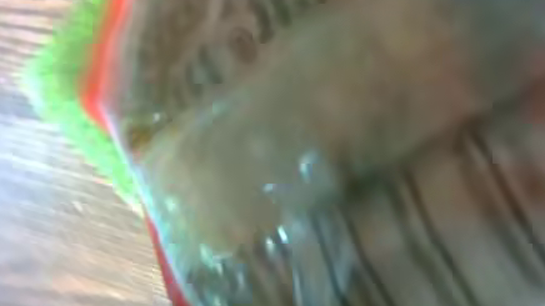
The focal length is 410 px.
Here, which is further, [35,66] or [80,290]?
[80,290]

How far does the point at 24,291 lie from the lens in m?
0.22

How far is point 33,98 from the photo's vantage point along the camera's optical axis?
0.15m

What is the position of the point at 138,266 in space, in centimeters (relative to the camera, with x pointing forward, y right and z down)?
(17.6, -5.7, 4.9)

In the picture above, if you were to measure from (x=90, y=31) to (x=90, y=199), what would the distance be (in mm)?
71

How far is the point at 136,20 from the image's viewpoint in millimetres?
116

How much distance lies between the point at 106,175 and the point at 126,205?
14 mm

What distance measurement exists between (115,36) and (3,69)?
2.31 inches

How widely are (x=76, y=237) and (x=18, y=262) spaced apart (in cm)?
5.6

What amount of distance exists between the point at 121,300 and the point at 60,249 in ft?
0.12

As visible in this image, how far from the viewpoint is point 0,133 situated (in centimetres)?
16.8

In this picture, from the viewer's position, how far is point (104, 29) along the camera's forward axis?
0.403ft

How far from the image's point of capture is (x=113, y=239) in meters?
0.17

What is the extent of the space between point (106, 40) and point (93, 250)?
0.10m

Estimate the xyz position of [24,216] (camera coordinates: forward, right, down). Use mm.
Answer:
(190, -114, 29)

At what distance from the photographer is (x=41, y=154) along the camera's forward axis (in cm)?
16.5

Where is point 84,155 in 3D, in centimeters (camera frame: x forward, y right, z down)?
(15.5, -7.1, 0.1)

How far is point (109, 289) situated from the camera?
19.2 centimetres

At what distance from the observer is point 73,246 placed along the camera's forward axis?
0.612 feet
